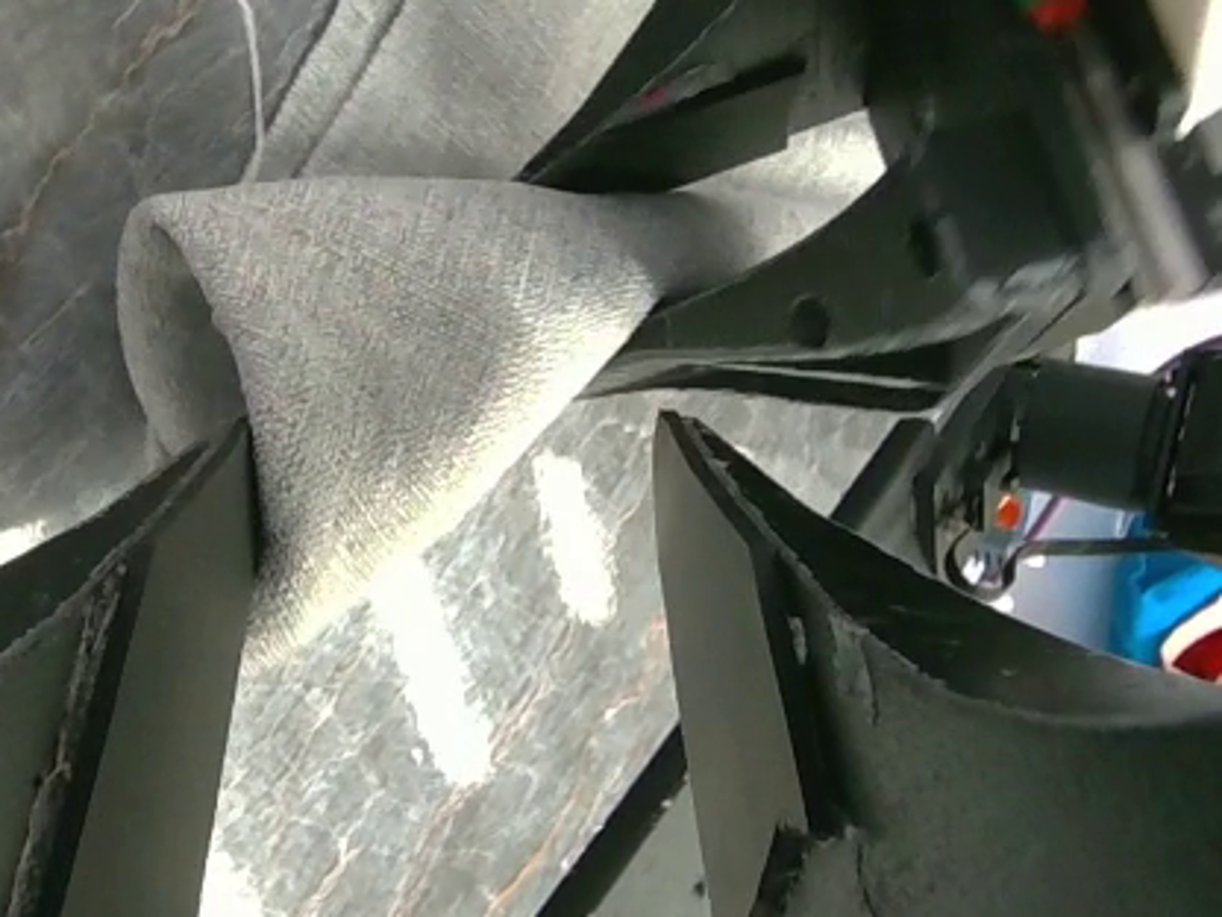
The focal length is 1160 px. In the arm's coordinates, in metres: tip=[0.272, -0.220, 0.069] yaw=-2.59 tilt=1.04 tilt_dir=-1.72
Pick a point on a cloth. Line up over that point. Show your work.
Cloth: at (403, 307)
Going straight down, the gripper lands at: (377, 428)
Gap right in the picture ≈ 0.011 m
Gap up in the picture ≈ 0.016 m
Picture right, in the arm's axes = (cos(yaw), sin(yaw)) = (cos(-2.59), sin(-2.59)) = (-0.852, -0.524)
Picture up, in the arm's axes = (-sin(yaw), cos(yaw)) = (0.524, -0.852)
Move = gap right × picture right + gap up × picture up = 0.011 × (-0.852, -0.524) + 0.016 × (0.524, -0.852) = (-0.001, -0.019) m
New position = tip + move = (0.272, -0.220) + (-0.001, -0.019) = (0.271, -0.239) m
Length of the move = √((-0.001)² + (-0.019)²) = 0.019 m
Lined up already (within 0.02 m)? 0.019 < 0.02, so yes
